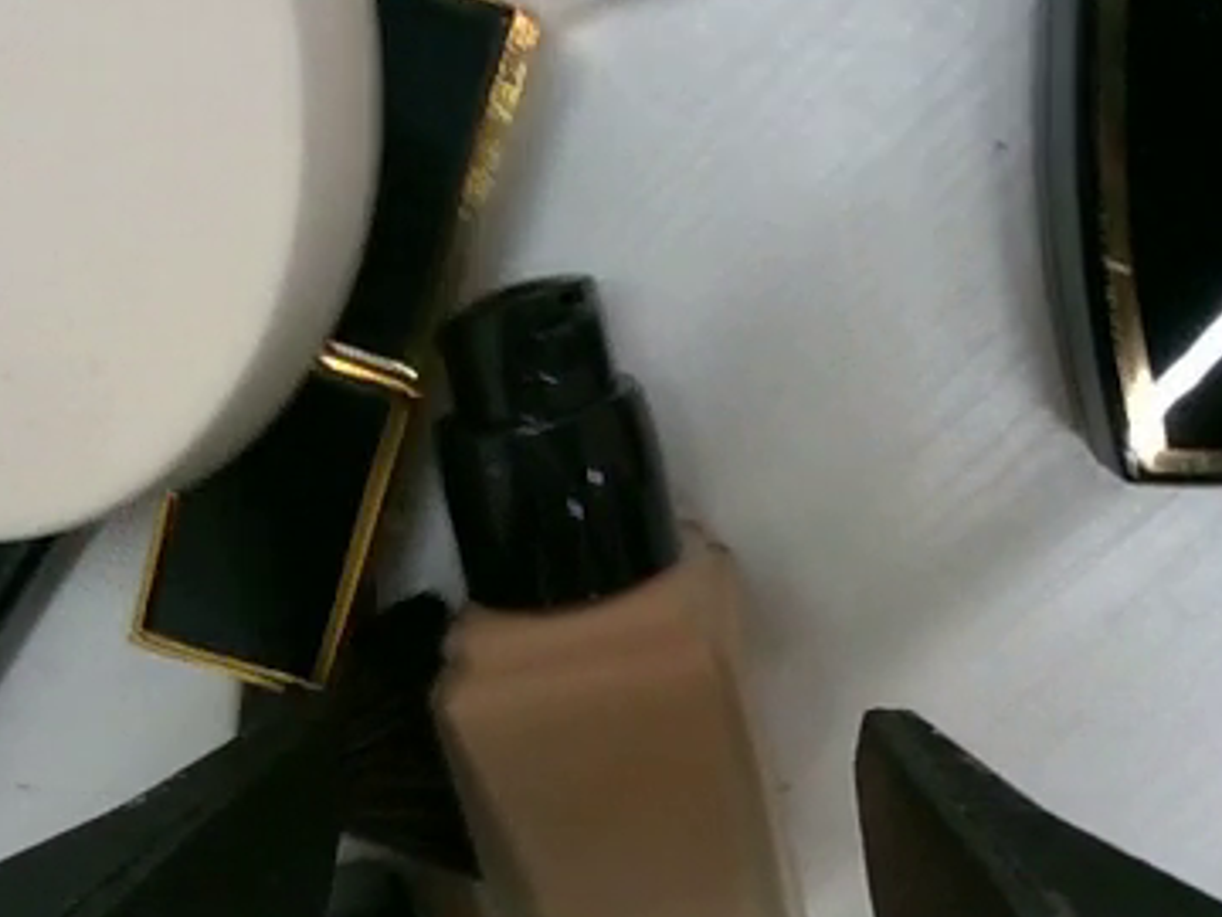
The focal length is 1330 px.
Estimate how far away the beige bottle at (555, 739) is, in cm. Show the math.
True size ≈ 3.1 cm
Edges: (451, 761), (744, 700)
Size in pixels = sqrt((744 - 451)^2 + (761 - 700)^2) = 299 px
Depth = focal length * true size / size in pixels = 1330 * 3.1 / 299 = 13.8 cm
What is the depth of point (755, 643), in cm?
16.3
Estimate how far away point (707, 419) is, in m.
0.153
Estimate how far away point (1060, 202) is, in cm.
13.1
